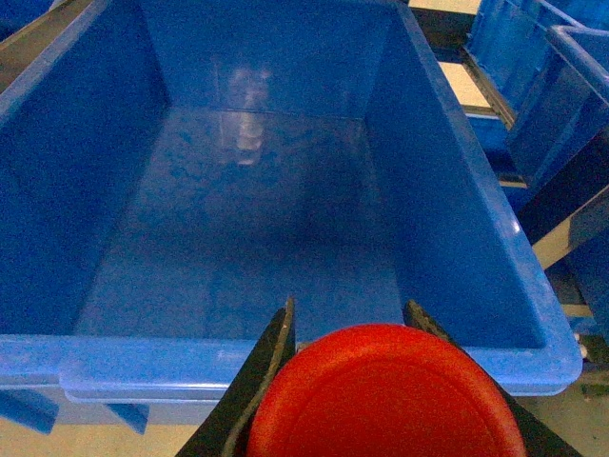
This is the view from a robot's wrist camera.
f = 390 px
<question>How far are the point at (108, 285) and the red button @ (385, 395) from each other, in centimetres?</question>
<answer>roughly 38.7 centimetres</answer>
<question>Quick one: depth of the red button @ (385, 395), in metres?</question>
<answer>It's roughly 0.060 metres from the lens.</answer>
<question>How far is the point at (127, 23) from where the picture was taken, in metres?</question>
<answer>About 0.450 metres from the camera.</answer>
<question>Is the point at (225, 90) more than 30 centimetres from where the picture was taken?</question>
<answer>Yep</answer>
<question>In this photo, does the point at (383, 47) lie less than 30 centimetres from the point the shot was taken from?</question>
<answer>Nope</answer>
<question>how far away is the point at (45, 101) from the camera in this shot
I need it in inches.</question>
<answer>Close to 12.1 inches.</answer>
